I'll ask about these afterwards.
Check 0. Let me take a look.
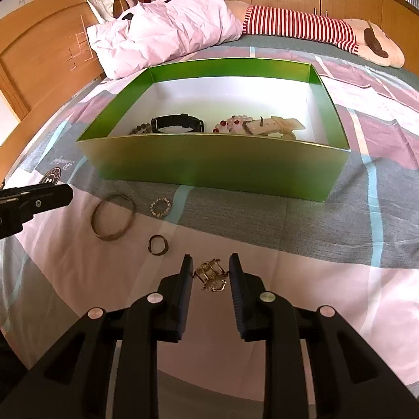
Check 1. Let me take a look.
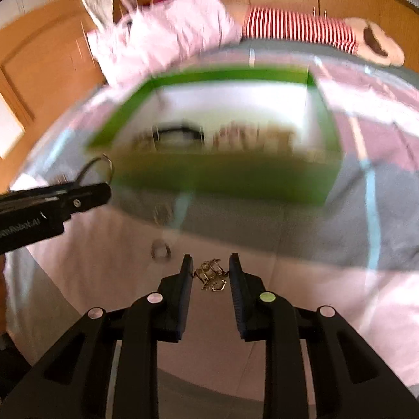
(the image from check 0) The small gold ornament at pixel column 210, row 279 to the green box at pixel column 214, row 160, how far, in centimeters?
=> 9.4cm
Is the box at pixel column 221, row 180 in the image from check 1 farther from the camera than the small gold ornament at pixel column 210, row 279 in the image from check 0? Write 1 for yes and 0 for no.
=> 1
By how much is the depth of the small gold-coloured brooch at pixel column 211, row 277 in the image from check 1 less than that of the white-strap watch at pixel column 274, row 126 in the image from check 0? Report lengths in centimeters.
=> 3.3cm
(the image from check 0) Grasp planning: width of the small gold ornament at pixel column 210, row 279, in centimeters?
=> 1.7cm
